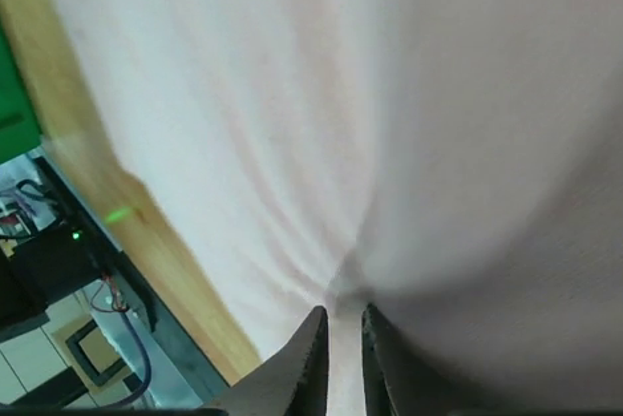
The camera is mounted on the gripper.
how far from the cloth at 505,136 are the gripper tips right now ~7.3 centimeters
